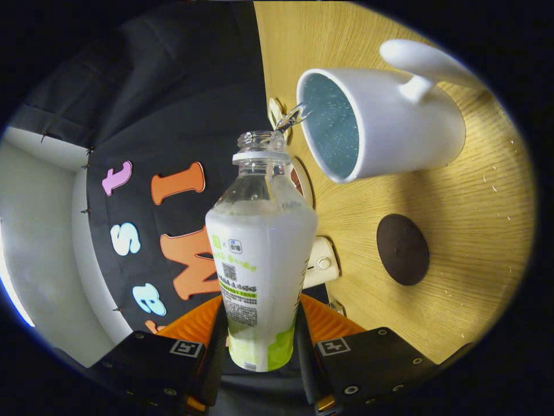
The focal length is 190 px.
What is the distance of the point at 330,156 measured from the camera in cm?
10.4

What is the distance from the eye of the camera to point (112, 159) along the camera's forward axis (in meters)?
0.80

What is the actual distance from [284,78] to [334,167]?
480mm

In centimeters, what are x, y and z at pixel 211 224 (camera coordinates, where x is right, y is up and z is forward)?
(-3.0, -0.9, 8.3)

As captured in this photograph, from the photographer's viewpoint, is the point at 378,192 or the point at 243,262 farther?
the point at 378,192

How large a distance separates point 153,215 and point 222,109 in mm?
664

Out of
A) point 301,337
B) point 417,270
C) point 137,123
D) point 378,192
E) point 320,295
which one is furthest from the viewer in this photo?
point 137,123

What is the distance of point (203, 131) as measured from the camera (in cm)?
76.8

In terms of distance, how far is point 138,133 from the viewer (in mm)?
795

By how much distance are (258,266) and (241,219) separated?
0.085 ft

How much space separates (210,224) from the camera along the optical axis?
8.4 centimetres

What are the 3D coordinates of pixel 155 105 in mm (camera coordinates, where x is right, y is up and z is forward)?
(-684, 704, 772)

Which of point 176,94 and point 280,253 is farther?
point 176,94

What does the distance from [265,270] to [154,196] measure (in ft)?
2.84

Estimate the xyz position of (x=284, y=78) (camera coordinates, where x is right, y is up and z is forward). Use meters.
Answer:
(0.030, 0.407, 0.399)

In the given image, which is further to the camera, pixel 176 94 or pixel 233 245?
pixel 176 94

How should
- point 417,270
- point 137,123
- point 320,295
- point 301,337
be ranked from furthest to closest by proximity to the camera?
1. point 137,123
2. point 320,295
3. point 417,270
4. point 301,337

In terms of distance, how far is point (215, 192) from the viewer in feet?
2.40

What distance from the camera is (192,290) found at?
0.68 metres

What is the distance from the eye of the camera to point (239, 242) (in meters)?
0.08

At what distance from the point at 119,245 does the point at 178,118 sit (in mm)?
842

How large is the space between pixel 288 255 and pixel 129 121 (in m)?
1.32

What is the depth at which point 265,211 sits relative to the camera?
0.267ft
